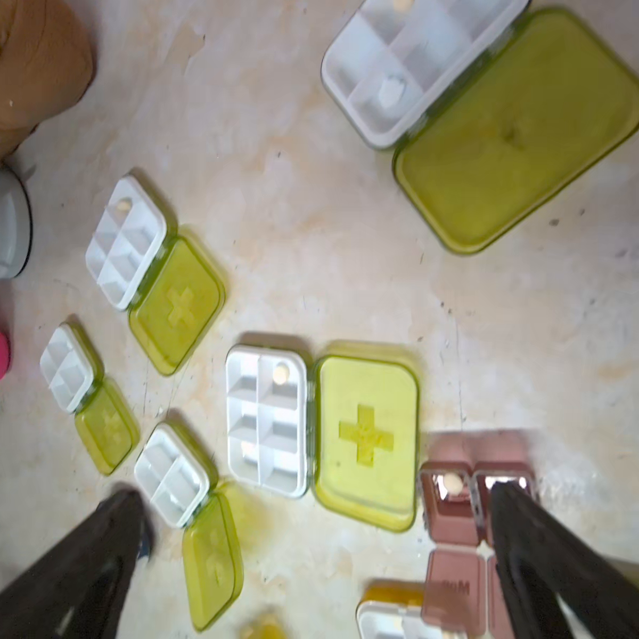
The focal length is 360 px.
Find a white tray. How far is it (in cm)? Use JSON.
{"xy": [267, 451], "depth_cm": 24.8}
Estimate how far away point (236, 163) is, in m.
0.263
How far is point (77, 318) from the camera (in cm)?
37.0
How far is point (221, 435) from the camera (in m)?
0.292
